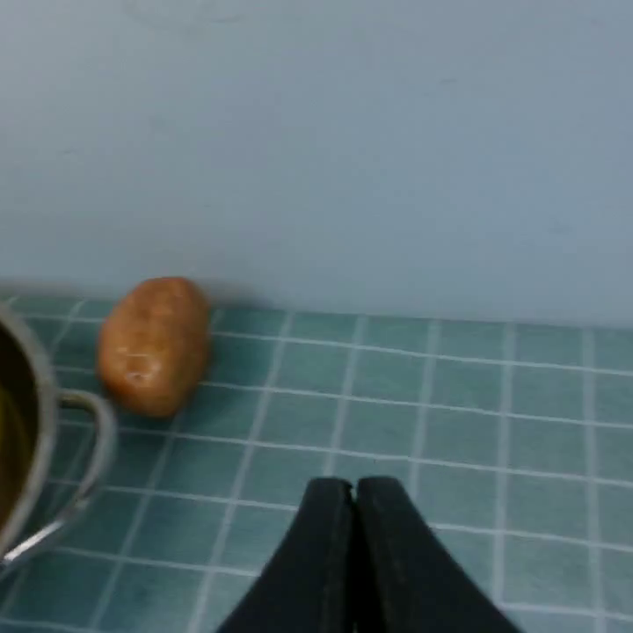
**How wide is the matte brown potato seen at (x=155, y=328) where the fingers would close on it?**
roughly 6.4 centimeters

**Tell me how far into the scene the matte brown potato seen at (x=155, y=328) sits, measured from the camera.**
roughly 44.9 centimeters

